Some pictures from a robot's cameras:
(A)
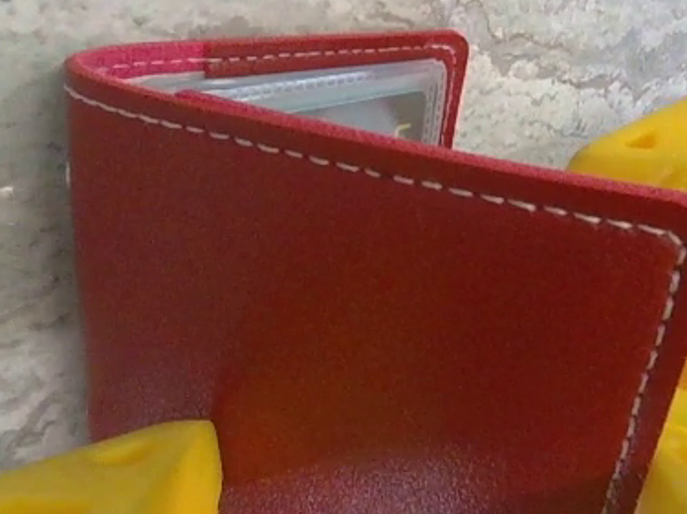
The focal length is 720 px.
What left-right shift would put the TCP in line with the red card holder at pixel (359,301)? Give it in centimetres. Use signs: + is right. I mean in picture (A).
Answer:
-0.6
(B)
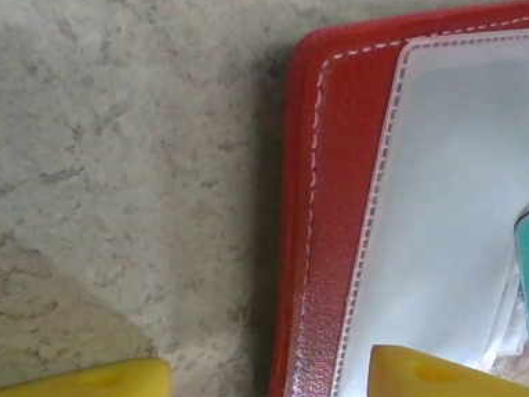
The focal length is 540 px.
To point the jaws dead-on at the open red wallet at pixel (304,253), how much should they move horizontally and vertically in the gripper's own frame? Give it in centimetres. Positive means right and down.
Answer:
0.6, -2.3
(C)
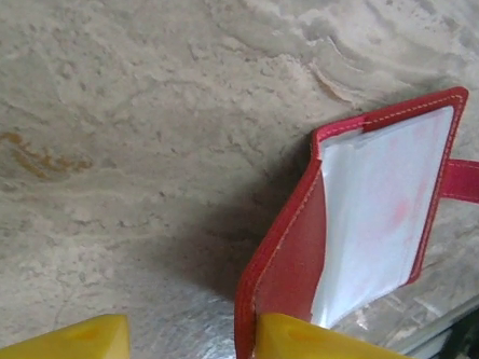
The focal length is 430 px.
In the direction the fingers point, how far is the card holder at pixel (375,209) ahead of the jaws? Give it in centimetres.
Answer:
8.4
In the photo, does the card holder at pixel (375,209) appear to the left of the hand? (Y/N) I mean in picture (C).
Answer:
N
